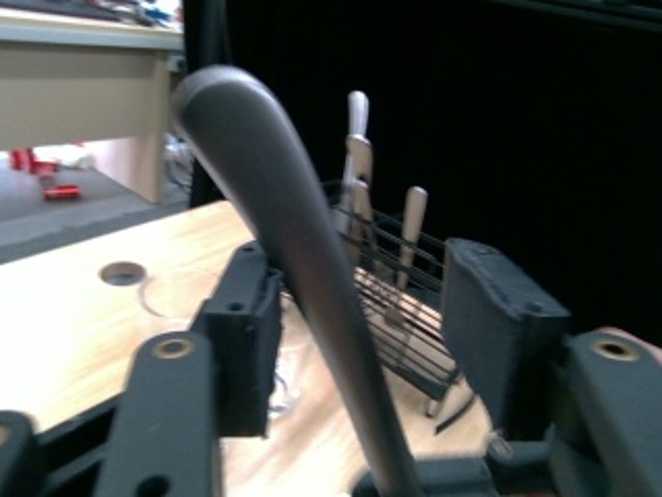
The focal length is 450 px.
proximity winner point [96, 357] vs point [528, 334] - point [528, 334]
point [212, 241] camera range - 60.4 centimetres
point [332, 127] range from camera - 138.2 centimetres
point [309, 127] depth from viewpoint - 143.9 centimetres
point [228, 245] depth from viewpoint - 60.3 centimetres
point [358, 145] observed depth - 33.6 centimetres
